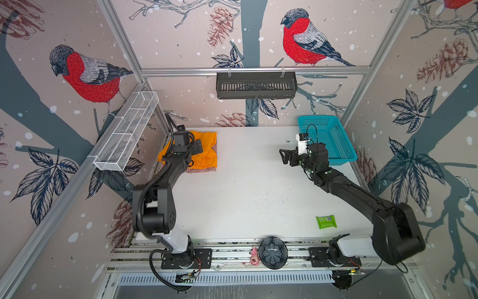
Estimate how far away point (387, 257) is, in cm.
43.5
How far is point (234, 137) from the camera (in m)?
1.210
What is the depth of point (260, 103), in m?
1.141
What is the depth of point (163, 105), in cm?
111.2
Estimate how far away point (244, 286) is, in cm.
68.6
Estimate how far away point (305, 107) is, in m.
1.161
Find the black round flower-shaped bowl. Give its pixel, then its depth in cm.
(273, 253), 74.8 cm
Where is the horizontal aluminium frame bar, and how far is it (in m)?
(219, 70), 0.954 m
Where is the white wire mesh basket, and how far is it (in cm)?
(116, 153), 71.4 cm
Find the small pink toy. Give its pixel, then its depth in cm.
(255, 258), 71.4 cm
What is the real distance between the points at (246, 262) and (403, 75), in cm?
101.4
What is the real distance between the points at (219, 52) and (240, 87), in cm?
23.1
